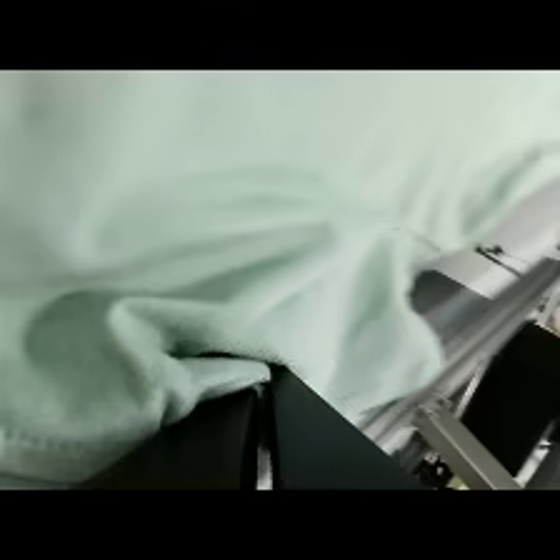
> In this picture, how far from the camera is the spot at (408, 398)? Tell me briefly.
Close to 44.5 cm.
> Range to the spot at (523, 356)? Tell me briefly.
That's 55.0 cm.
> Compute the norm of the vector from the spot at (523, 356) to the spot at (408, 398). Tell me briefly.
About 16.9 cm apart.
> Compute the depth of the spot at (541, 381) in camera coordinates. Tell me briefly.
It's roughly 53.7 cm from the lens.
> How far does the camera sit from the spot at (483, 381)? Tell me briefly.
Depth: 56.3 cm.
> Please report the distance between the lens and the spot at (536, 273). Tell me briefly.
Depth: 63.7 cm.
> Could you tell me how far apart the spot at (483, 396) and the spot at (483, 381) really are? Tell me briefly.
Roughly 1.8 cm.
